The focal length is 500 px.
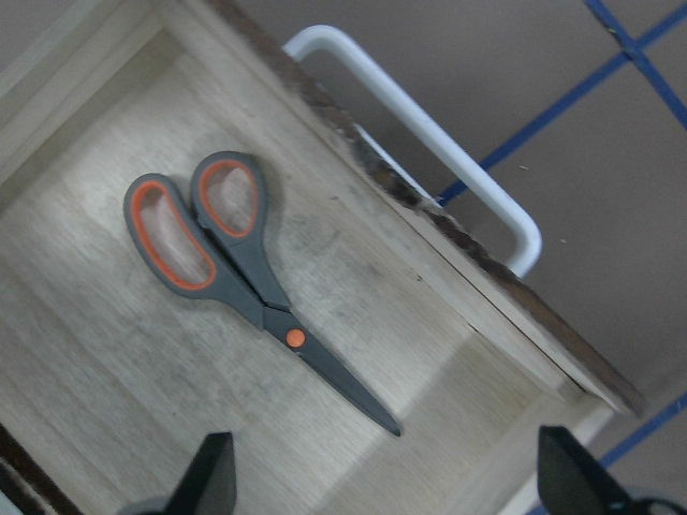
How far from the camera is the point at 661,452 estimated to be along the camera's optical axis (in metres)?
0.388

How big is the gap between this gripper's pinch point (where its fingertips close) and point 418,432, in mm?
129

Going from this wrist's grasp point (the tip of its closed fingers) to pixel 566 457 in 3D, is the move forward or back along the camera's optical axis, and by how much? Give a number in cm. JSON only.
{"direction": "back", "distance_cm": 3.4}

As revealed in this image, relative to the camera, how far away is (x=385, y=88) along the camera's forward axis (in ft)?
0.806

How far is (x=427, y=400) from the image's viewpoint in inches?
11.03

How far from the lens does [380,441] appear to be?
0.913ft

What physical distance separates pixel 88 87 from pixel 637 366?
1.376 feet

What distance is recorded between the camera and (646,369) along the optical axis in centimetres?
38.4

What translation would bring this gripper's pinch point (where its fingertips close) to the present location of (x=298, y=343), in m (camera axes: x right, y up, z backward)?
(-0.037, 0.012, -0.109)

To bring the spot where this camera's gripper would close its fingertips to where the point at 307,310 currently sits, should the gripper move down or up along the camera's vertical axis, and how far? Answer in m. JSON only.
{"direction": "up", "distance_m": 0.029}

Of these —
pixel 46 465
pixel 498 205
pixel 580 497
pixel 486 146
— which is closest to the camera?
pixel 580 497

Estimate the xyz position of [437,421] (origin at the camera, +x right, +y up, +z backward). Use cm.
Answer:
(5.2, -9.1, -28.0)

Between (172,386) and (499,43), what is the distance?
1.079 feet

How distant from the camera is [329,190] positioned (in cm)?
28.0

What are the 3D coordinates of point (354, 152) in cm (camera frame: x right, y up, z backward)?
(0.4, 4.6, -21.7)

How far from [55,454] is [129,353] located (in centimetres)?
6.8

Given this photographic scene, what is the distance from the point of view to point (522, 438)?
0.268 metres

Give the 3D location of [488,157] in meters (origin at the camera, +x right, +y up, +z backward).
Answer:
(0.109, 0.078, -0.379)

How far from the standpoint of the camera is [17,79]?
0.224 m

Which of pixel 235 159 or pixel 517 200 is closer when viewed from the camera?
pixel 235 159

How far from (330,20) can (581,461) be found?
35.4 cm

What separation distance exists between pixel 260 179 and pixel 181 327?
92 mm

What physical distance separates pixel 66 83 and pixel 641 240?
394 millimetres

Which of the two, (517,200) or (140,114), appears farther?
(517,200)

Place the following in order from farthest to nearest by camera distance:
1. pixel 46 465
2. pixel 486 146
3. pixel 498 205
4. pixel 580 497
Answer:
pixel 486 146
pixel 46 465
pixel 498 205
pixel 580 497

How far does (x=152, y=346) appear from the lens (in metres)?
0.273

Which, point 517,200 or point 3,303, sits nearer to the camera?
point 3,303
